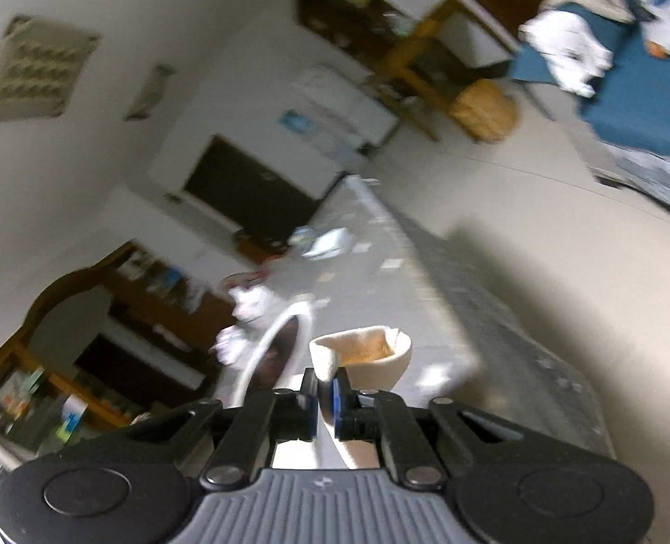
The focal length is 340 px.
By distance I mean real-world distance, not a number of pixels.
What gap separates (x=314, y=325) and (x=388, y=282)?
158mm

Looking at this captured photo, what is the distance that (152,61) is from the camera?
249.8cm

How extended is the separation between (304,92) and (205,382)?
4.462 m

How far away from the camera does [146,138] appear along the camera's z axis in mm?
3666

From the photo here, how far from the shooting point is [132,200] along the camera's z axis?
3.886m

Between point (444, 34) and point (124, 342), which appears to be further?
point (124, 342)

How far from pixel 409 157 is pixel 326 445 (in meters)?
3.034

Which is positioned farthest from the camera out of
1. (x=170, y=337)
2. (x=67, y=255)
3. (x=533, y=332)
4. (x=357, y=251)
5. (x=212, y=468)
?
(x=170, y=337)

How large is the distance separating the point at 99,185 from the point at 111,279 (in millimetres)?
1155

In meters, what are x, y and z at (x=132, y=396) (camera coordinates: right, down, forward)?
(-2.954, 1.779, 4.073)

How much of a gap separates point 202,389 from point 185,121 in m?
4.118

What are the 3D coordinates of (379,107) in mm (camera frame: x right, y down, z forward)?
(612, -2209, 4150)

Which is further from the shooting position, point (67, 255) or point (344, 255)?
point (67, 255)

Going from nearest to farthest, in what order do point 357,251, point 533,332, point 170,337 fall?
point 357,251 → point 533,332 → point 170,337

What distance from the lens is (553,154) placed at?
3.987 feet

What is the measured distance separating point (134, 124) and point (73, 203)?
1.122m

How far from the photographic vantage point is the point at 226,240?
4.633 metres

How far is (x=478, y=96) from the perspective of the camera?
166.5 cm

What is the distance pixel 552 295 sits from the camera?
35.54 inches

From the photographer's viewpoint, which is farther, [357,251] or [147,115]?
[147,115]

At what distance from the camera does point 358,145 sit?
4.623 meters

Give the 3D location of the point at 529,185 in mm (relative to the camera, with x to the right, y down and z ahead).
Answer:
(849, -387, 1279)

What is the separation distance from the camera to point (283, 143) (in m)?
4.614
